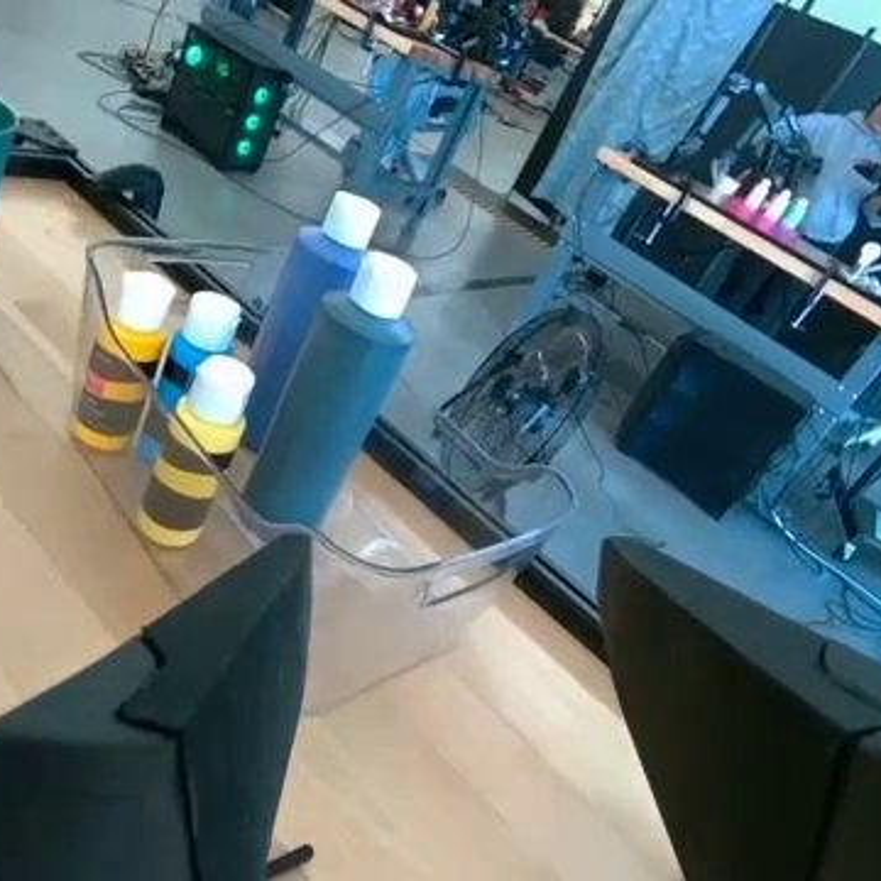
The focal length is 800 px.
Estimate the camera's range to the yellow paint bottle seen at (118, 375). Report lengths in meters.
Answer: Depth: 0.412 meters.
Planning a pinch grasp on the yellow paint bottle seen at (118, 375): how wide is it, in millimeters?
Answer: The yellow paint bottle seen at (118, 375): about 34 millimeters.
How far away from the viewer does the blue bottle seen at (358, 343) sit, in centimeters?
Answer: Approximately 38.0 centimeters.
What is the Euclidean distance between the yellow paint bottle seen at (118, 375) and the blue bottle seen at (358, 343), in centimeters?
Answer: Approximately 13.0 centimeters.
